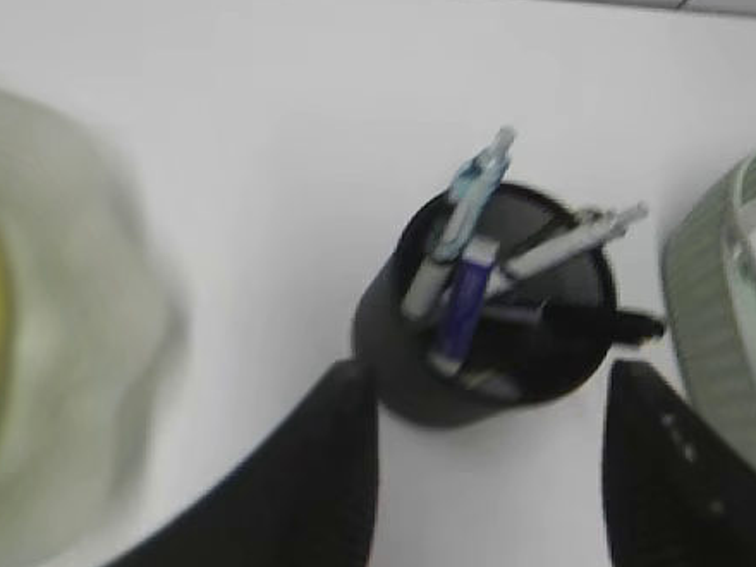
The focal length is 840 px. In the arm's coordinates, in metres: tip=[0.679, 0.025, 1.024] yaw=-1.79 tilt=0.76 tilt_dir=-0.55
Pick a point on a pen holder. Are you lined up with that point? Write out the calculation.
Pen holder: at (500, 337)
Going straight down, the gripper lands at: (295, 475)
Gap right in the image: about 0.065 m
Gap up in the image: about 0.048 m
Image right, in the arm's axes = (cos(yaw), sin(yaw)) = (cos(-1.79), sin(-1.79)) = (-0.217, -0.976)
Image up, in the arm's axes = (-sin(yaw), cos(yaw)) = (0.976, -0.217)
Move = gap right * image right + gap up * image up = 0.065 * (-0.217, -0.976) + 0.048 * (0.976, -0.217) = (0.033, -0.074) m
New position = tip + move = (0.679, 0.025) + (0.033, -0.074) = (0.712, -0.049) m
Distance to move = sqrt(0.033^2 + (-0.074)^2) = 0.081 m
Lined up (within 0.02 m)? 0.081 >= 0.02, so no
